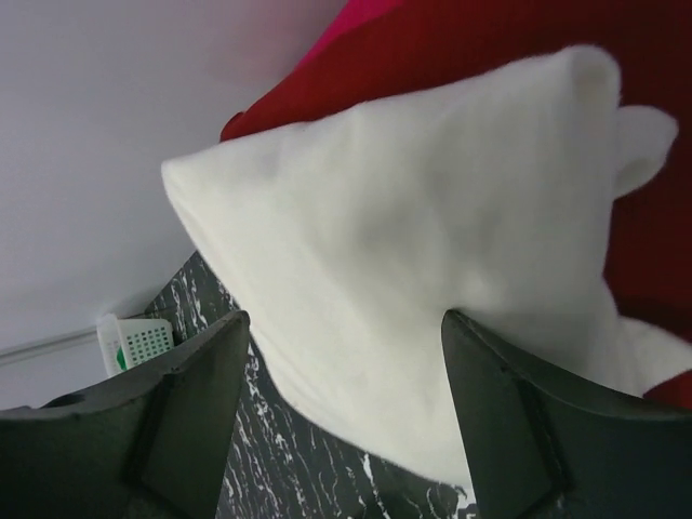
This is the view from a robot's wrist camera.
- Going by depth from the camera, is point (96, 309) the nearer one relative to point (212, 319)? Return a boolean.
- false
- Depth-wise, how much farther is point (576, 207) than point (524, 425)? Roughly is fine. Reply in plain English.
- It's 3 cm farther away.
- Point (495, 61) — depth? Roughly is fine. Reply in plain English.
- About 14 cm.
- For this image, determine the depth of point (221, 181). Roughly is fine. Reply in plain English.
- 20 cm or so.
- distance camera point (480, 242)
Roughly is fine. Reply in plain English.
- 13 cm from the camera.
